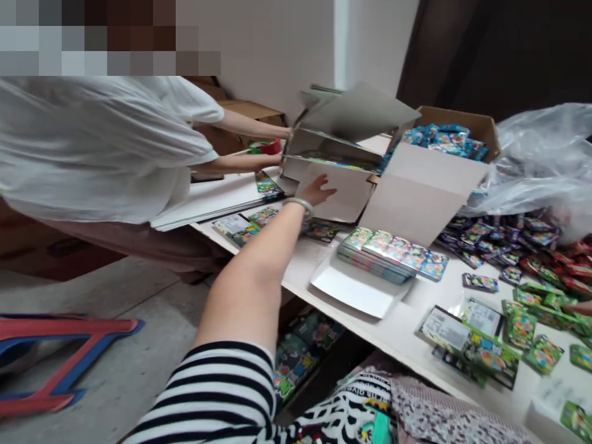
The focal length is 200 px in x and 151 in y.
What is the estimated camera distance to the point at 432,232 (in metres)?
0.369

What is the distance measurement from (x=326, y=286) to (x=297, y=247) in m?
0.173

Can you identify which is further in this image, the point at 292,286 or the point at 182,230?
the point at 182,230

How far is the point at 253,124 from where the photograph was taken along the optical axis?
0.819m

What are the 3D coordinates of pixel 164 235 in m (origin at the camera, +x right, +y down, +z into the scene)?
(-0.381, 0.056, 0.771)

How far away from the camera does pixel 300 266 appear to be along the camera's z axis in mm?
523

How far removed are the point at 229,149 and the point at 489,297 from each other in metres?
1.731

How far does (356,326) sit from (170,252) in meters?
0.745

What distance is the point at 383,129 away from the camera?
522 millimetres

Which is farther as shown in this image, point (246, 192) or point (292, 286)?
point (246, 192)

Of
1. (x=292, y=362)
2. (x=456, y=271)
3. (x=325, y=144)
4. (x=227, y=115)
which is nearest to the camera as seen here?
(x=456, y=271)

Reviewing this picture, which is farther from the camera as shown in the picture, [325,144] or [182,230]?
[182,230]

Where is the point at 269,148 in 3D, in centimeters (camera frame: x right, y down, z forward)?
(-10.2, -44.2, 99.4)

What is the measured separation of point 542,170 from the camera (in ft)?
1.169

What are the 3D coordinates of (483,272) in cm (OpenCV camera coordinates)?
(49.7, 18.3, 41.0)

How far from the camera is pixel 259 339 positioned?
0.709 ft

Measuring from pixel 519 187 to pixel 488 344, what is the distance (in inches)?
18.79

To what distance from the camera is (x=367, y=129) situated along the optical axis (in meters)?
0.542

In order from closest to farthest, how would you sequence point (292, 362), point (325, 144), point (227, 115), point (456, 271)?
1. point (456, 271)
2. point (325, 144)
3. point (292, 362)
4. point (227, 115)

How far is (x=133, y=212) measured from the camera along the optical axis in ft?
2.219

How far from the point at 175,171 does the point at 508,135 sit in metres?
0.940

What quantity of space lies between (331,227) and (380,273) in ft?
0.765

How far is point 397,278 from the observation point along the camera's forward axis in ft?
1.355
